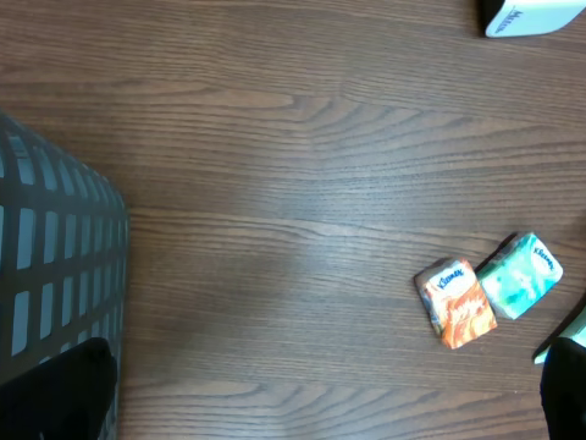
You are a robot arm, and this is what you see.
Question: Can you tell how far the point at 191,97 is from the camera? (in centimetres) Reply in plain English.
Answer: Its depth is about 39.1 cm.

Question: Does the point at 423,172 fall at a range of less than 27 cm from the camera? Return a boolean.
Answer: false

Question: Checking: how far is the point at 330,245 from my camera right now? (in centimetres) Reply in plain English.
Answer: It's about 39.5 cm away.

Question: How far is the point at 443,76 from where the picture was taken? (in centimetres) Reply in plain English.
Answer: Close to 40.4 cm.

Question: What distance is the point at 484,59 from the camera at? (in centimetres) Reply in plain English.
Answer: That's 40.6 cm.

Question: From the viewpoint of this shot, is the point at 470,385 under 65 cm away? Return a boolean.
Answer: true

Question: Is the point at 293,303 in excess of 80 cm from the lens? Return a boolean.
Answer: false

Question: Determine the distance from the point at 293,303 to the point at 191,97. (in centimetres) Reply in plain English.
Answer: It comes to 22.6 cm.

